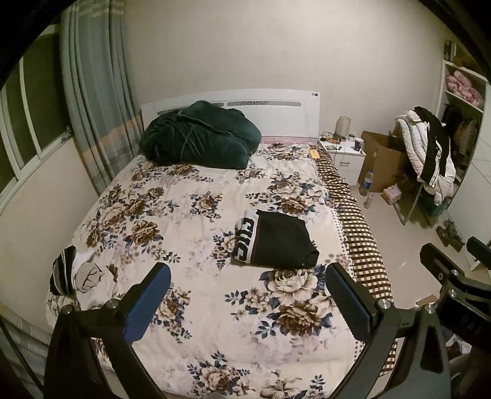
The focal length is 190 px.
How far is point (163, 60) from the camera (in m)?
1.152
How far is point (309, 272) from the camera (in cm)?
63.4
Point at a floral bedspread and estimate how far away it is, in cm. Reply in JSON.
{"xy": [232, 329], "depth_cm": 50.4}
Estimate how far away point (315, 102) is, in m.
1.401
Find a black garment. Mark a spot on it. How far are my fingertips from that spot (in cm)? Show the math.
Where the fingertips would meet: pixel (245, 256), depth ≈ 13.1 cm
Black garment: pixel (270, 238), depth ≈ 67.7 cm
Ahead = object depth - fingertip depth = 67.7 - 13.1 = 54.6 cm
Right of the fingertips ≈ 8.8 cm
Down from the fingertips ≈ 7.8 cm
Distance = √(ahead² + right² + down²) = √(54.6² + 8.8² + 7.8²) = 55.9 cm
